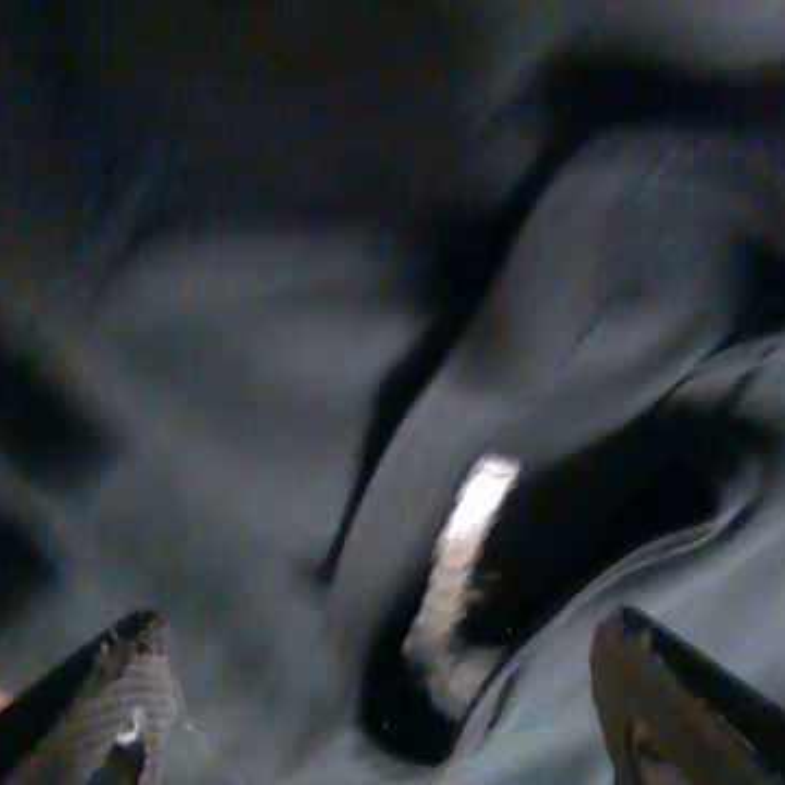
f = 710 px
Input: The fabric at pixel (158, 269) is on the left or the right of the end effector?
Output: Left.
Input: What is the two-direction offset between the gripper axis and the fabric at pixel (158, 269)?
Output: 3.4 centimeters to the left / 4.2 centimeters up.
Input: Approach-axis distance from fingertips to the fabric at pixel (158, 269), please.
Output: 3.5 centimeters.
